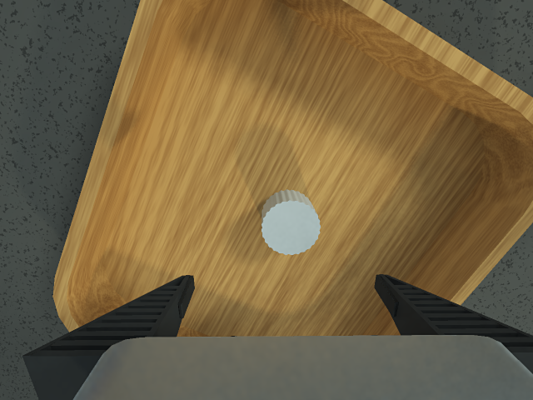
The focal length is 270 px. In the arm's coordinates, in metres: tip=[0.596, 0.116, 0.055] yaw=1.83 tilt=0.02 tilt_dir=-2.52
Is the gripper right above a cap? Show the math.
Cap: at (290, 222)
Where the gripper would land: (280, 243)
Offset right in the image ≈ 0.006 m
Offset up in the image ≈ 0.013 m
Image right, in the arm's axes = (cos(yaw), sin(yaw)) = (cos(1.83), sin(1.83)) = (-0.256, 0.967)
Image up, in the arm's axes = (-sin(yaw), cos(yaw)) = (-0.967, -0.256)
Move = offset right × image right + offset up × image up = 0.006 × (-0.256, 0.967) + 0.013 × (-0.967, -0.256) = (-0.014, 0.002) m
Target = tip + move = (0.596, 0.116) + (-0.014, 0.002) = (0.582, 0.118) m
Length of the move = √((-0.014)² + 0.002²) = 0.014 m
Lined up (within 0.02 m)? 0.014 < 0.02, so yes
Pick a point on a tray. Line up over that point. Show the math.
Tray: at (311, 125)
Where the gripper would land: (280, 243)
Offset right in the image ≈ 0.018 m
Offset up in the image ≈ 0.067 m
Image right, in the arm's axes = (cos(yaw), sin(yaw)) = (cos(1.83), sin(1.83)) = (-0.256, 0.967)
Image up, in the arm's axes = (-sin(yaw), cos(yaw)) = (-0.967, -0.256)
Move = offset right × image right + offset up × image up = 0.018 × (-0.256, 0.967) + 0.067 × (-0.967, -0.256) = (-0.069, 0.000) m
Target = tip + move = (0.596, 0.116) + (-0.069, 0.000) = (0.527, 0.116) m
Length of the move = √((-0.069)² + 0.000²) = 0.069 m
Lined up before the move (within 0.02 m)? 0.069 ≥ 0.02, so no
